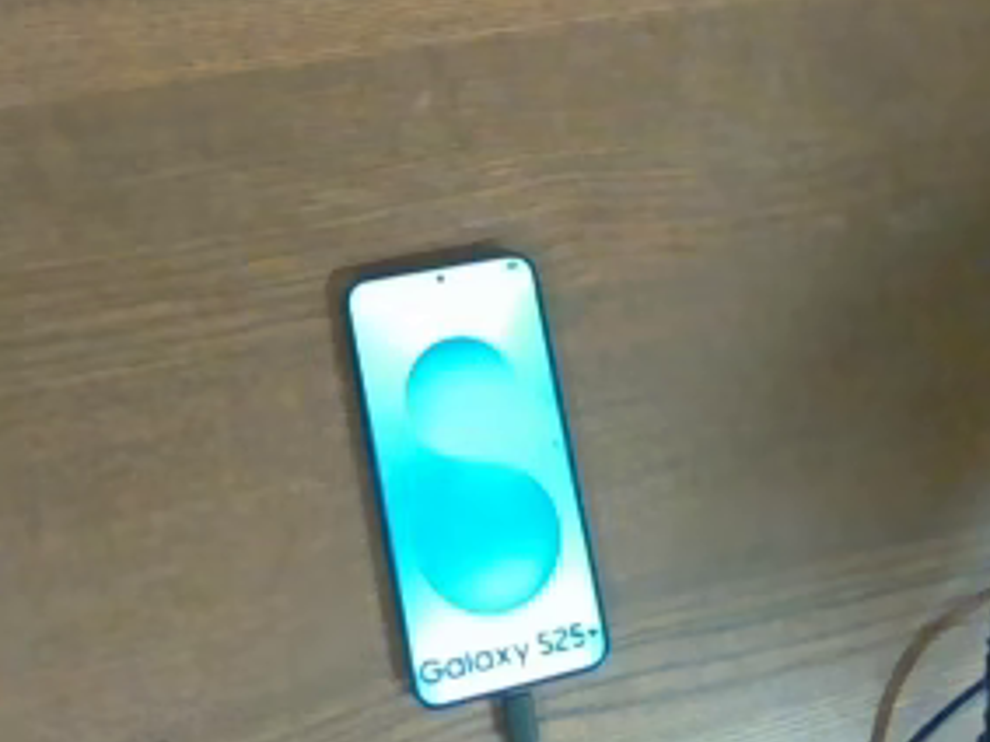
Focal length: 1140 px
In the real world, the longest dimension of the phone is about 15.5 cm.
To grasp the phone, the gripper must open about 7.3 cm.
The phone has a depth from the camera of 42.5 cm.
